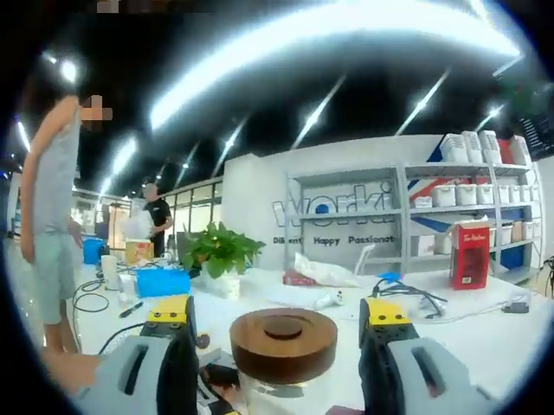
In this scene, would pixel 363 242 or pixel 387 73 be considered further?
pixel 363 242

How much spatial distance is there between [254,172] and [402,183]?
8.599ft

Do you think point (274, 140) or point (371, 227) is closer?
point (371, 227)

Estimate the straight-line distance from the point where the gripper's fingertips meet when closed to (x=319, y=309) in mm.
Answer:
494

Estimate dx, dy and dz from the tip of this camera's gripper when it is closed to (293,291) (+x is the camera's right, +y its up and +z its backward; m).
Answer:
(0.031, -0.285, -0.615)

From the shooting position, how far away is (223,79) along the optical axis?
1.82 meters

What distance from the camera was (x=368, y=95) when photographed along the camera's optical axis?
6.575 ft

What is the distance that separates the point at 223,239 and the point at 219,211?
3945 mm

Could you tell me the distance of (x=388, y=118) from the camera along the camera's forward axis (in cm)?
235.6

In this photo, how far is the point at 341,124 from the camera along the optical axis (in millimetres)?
2732

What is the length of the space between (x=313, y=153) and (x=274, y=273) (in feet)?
8.05

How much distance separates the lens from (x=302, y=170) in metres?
3.10

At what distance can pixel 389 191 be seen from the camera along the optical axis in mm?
2438

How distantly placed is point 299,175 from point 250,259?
1877 millimetres

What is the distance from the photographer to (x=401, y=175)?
1.85 meters

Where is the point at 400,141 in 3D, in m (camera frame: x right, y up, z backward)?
(1.866, 1.136, -2.357)

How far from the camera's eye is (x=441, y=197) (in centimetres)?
153.4

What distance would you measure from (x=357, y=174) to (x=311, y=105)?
1232 millimetres

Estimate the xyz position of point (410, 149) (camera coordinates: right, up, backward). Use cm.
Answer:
(200.4, 99.8, -227.6)

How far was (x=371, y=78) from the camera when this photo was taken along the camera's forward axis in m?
1.68

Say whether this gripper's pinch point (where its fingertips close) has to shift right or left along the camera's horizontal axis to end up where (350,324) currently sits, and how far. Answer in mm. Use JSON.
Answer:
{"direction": "right", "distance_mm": 167}

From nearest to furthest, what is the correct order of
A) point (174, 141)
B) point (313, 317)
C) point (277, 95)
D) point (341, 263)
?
point (313, 317) → point (277, 95) → point (341, 263) → point (174, 141)

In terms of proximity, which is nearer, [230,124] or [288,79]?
[288,79]

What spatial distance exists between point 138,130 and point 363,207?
13.830ft

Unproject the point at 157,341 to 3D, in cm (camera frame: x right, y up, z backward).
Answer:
(-5.2, -5.3, -4.9)

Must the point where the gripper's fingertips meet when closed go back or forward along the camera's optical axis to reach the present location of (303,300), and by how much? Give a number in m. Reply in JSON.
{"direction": "forward", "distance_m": 0.502}

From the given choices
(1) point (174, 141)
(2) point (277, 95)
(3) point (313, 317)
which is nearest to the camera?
(3) point (313, 317)
